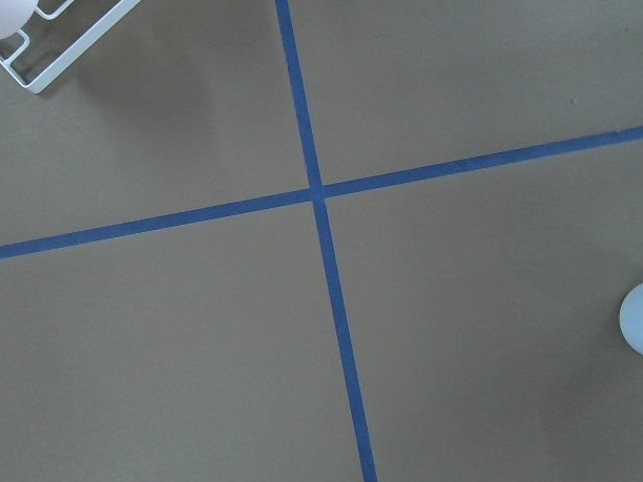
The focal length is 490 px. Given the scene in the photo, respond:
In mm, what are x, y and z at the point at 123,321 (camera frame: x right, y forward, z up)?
(-152, 373, -62)

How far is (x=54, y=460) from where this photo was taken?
37.0 centimetres

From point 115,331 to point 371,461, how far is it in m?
0.218

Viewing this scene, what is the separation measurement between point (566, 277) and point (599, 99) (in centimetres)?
13.9

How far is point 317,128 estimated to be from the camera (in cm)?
37.6

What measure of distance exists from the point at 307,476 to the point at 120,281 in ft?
0.673

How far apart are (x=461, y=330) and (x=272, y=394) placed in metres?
0.151

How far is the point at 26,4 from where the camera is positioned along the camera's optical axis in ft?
0.999

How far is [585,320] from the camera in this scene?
36.7cm

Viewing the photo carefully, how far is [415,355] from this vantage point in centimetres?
36.9

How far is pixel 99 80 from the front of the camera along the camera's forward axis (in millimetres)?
381

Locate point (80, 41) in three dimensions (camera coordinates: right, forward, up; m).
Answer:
(-0.185, 0.373, 0.153)

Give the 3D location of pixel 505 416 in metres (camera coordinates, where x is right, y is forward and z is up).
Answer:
(0.138, 0.366, -0.132)

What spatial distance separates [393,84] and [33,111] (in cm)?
28.2

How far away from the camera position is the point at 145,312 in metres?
0.373

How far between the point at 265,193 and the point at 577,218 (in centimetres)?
23.7

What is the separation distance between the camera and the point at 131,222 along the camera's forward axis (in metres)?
0.376

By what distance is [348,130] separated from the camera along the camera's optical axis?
0.376 m
